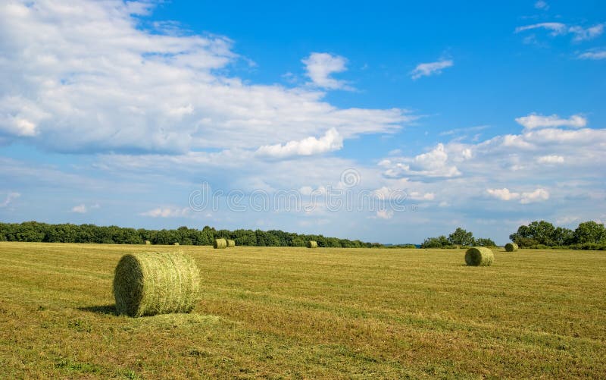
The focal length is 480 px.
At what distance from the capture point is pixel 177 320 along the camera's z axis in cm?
1166

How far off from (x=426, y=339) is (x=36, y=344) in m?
7.81

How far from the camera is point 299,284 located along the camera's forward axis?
19109mm

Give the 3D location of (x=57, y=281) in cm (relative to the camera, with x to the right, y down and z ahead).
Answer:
(-953, 353, 1858)

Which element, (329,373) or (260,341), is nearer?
(329,373)

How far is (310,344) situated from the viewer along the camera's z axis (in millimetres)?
9422

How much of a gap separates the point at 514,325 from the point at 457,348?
3.32m

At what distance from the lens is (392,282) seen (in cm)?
2002

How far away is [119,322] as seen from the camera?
37.7 ft

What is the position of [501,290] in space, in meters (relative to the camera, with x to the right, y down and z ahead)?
(7.57, 3.82, 18.27)

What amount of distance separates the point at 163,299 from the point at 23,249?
3777 centimetres

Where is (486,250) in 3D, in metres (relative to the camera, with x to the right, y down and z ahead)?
(12.35, 4.08, 32.12)

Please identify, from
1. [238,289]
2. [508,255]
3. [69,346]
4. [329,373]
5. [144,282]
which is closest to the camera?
[329,373]

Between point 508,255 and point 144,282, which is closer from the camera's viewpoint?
point 144,282

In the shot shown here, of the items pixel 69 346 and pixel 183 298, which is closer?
pixel 69 346

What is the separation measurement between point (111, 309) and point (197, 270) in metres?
2.61

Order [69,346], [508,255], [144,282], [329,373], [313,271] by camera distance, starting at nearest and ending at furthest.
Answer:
[329,373] < [69,346] < [144,282] < [313,271] < [508,255]

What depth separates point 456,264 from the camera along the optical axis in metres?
33.0

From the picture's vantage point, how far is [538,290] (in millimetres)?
18188

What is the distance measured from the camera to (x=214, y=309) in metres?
13.2

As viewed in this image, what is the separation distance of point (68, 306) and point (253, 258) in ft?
75.3

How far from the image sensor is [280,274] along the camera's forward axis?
23141 millimetres

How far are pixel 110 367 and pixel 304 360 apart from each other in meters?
3.26
